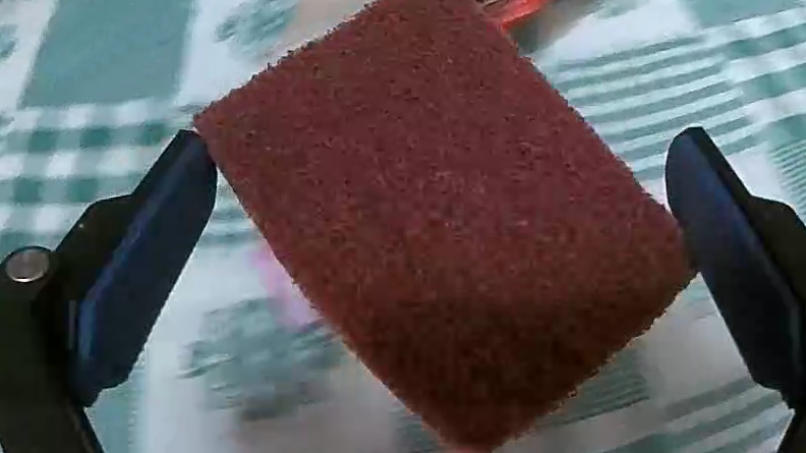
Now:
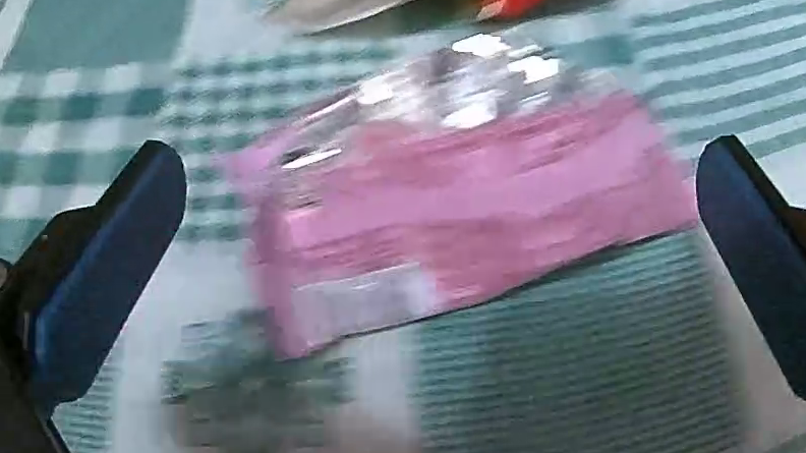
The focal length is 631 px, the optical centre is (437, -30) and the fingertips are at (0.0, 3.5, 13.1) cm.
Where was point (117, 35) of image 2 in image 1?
[122, 75]
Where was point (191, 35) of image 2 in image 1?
[189, 76]
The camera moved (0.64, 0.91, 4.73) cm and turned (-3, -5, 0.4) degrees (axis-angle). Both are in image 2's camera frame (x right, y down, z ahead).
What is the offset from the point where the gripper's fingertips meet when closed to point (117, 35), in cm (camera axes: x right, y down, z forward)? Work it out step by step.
Same point in image 1: (122, 75)
Lens distortion: significant, but it mostly cancels in the depth
Corrected for the turn = (122, 75) rotated by (3, 5, -0.4) degrees = (191, 40)
Shift in x = 191 − 117 = 74 px
Pixels from centre = 191 − 437 = -246 px
Depth = (focal length × move right − pixels from centre × move ahead) / shift = (631 × 0.64 − (-246) × 4.73) / 74 = (403.84 − (-1163.58)) / 74 = 1567.42 / 74 = 21.2 cm
Right of the camera ≈ -11.9 cm
Down from the camera ≈ 2.4 cm
From the fingertips = (right, down, depth) − fingertips = (-11.9, 2.4, 21.2) − (0.0, 3.5, 13.1) = (-11.9, -1.1, 8.1) cm
If I closed now, would that point be between the fingertips? no
